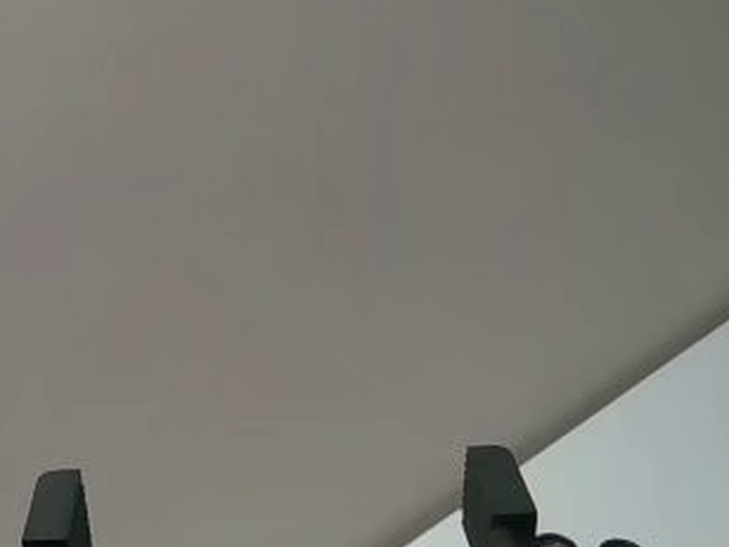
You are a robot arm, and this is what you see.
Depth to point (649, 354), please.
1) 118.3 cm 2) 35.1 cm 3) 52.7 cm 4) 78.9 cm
3) 52.7 cm
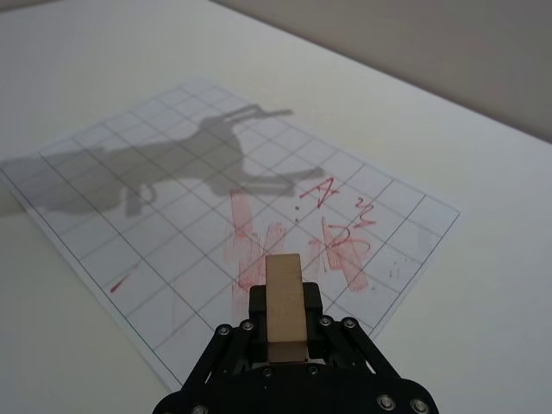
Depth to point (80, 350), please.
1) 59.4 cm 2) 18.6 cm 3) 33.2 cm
2) 18.6 cm
